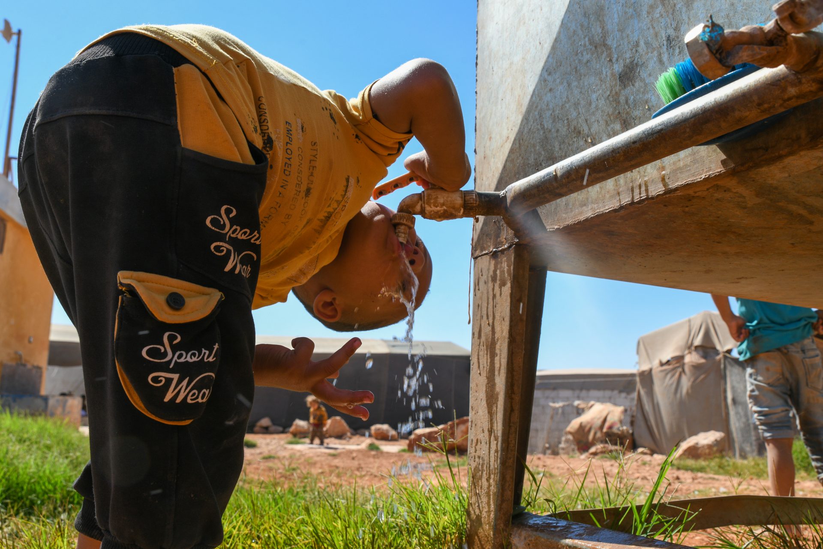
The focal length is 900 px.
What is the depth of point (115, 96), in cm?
102.1
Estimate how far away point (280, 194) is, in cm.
116.3
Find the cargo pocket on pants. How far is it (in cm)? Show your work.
Pixel: (167, 345)
Opposite edges: (159, 276), (175, 424)
Size in the image = sqrt((175 - 159)^2 + (424 - 276)^2) = 149 px
Real size: about 16.4 cm
Distance from the camera = focal length * real size / size in the image = 900 * 16.4 / 149 = 99.1 cm
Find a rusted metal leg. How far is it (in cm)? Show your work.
Pixel: (529, 375)
Opposite edges: (516, 511), (539, 267)
Size in the image = sqrt((539 - 516)^2 + (511 - 267)^2) = 245 px
Real size: about 36.9 cm
Distance from the camera = focal length * real size / size in the image = 900 * 36.9 / 245 = 135.6 cm
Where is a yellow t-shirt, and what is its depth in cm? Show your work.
Pixel: (293, 146)
Opposite edges: (192, 25), (342, 234)
Size in the image = sqrt((342 - 192)^2 + (234 - 25)^2) = 257 px
Real size: about 33.8 cm
Distance from the camera = focal length * real size / size in the image = 900 * 33.8 / 257 = 118.4 cm
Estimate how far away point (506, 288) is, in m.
1.29
